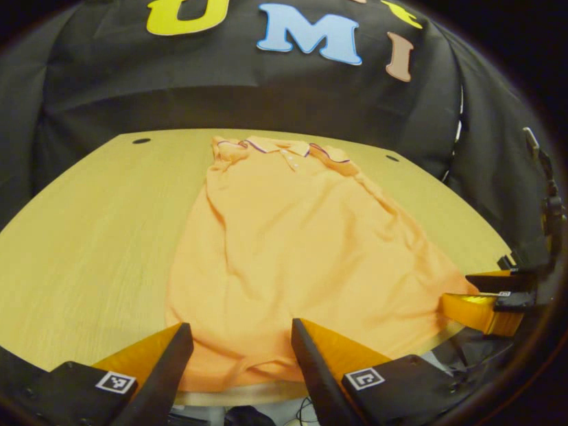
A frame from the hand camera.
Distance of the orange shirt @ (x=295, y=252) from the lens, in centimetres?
about 22.7 centimetres
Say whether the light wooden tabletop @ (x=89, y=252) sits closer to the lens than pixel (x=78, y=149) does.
yes
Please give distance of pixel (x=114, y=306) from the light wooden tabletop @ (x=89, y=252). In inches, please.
about 3.5 inches
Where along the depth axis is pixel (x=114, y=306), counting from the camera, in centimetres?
about 12.5 centimetres
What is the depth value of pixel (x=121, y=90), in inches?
about 20.3 inches
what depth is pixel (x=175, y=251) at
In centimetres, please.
about 19.5 centimetres
